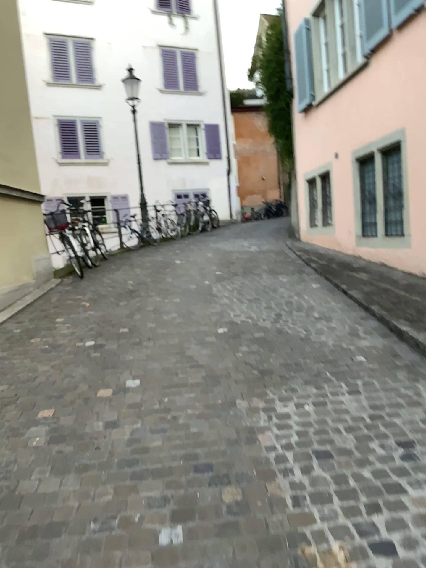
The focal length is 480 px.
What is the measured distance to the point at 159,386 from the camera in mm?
3162

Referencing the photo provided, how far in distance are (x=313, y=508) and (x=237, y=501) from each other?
309 mm

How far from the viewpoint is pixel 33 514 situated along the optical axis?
1.99 m

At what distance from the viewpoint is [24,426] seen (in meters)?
2.71

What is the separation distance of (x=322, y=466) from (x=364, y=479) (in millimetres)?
195

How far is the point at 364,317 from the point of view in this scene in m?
4.41

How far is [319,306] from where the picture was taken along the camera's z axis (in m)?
4.74

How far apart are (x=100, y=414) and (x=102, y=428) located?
6.5 inches

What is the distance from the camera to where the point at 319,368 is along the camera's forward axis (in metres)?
3.30

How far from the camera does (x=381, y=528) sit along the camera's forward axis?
1800mm

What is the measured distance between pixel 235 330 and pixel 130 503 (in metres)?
2.33

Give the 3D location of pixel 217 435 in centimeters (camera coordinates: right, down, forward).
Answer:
(3, 83, 252)

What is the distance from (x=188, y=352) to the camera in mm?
3764

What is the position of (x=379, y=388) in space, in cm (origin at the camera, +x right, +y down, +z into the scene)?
(103, 68, 292)

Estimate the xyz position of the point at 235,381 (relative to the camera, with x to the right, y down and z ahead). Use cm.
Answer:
(15, 69, 318)

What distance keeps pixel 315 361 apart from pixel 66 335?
2.25 m

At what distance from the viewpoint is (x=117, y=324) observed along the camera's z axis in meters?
4.59

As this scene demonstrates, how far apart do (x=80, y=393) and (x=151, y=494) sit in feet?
3.97
